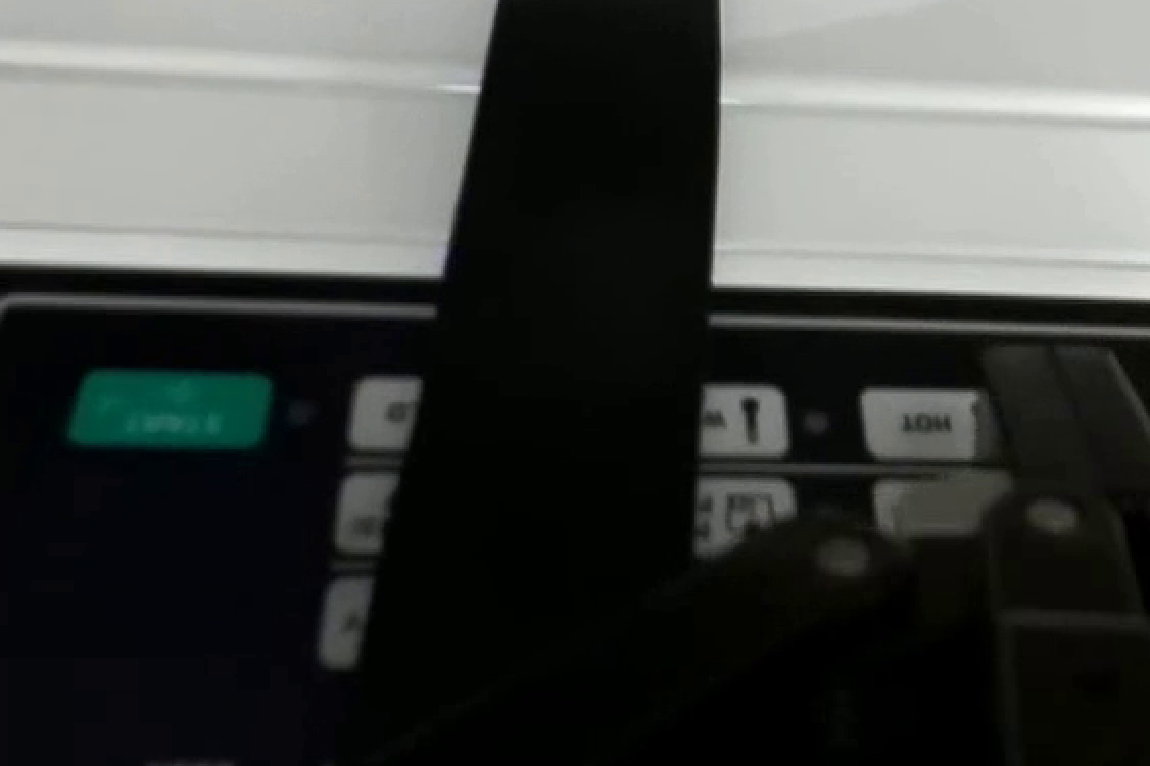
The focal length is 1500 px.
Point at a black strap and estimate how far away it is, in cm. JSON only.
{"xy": [599, 162], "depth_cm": 22.5}
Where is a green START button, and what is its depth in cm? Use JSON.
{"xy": [172, 413], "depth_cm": 19.1}
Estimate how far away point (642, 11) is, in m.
0.26
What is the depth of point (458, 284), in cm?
20.5
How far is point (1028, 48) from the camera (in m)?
0.28
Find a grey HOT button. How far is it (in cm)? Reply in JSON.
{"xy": [920, 423], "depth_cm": 20.5}
